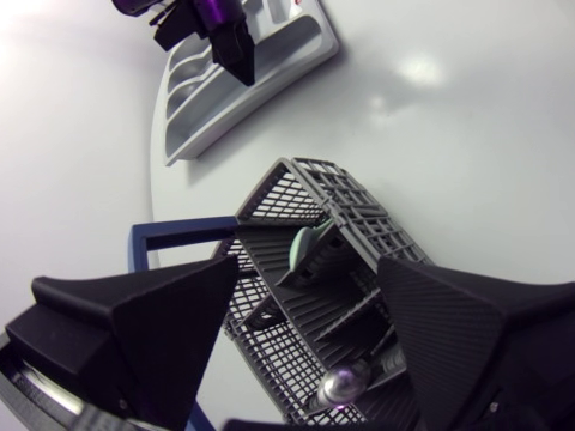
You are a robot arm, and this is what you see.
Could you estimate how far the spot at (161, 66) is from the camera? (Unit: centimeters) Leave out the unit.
79.2
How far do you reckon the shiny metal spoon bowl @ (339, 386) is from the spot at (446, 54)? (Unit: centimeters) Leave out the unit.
30.4
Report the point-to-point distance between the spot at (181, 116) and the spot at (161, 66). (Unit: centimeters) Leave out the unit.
55.6
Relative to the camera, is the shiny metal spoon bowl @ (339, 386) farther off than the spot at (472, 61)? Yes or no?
no
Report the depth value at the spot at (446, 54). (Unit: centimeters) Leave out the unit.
20.3
